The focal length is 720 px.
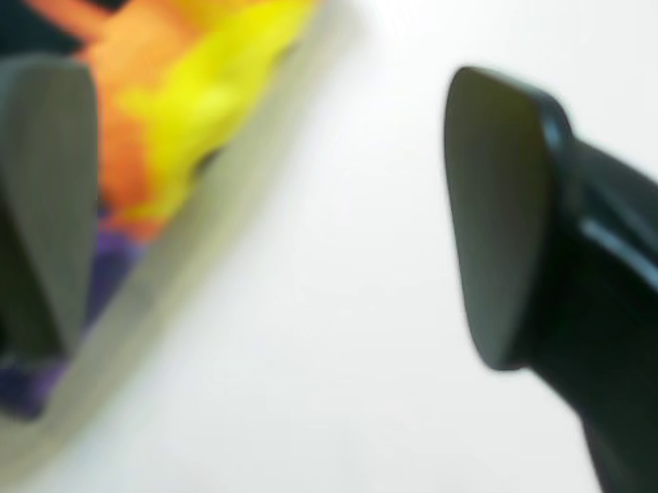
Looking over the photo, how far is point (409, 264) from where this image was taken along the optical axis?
8.04 inches

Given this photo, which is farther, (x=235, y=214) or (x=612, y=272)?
(x=235, y=214)

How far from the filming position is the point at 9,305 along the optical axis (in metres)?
0.087

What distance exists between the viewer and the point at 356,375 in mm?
200

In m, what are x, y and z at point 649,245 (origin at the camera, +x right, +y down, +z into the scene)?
(0.031, 0.000, 0.075)

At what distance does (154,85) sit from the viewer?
18.2cm

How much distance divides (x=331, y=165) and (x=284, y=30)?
4.0cm

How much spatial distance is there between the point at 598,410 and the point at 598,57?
15.7 cm

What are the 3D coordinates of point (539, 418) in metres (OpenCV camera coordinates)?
(0.055, 0.044, 0.201)

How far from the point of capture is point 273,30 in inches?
7.53

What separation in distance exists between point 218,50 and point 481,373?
111 mm

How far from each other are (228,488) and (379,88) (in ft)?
0.384

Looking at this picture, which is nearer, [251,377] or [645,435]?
[645,435]

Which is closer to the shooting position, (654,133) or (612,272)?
(612,272)

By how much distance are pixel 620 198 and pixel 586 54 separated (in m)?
0.149

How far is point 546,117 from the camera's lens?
84 millimetres

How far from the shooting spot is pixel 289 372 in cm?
19.9

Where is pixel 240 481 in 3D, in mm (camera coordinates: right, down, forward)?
(-24, 61, 195)

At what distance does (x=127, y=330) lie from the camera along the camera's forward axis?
0.198m

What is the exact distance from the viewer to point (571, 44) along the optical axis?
0.701 feet

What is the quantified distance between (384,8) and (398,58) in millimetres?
16
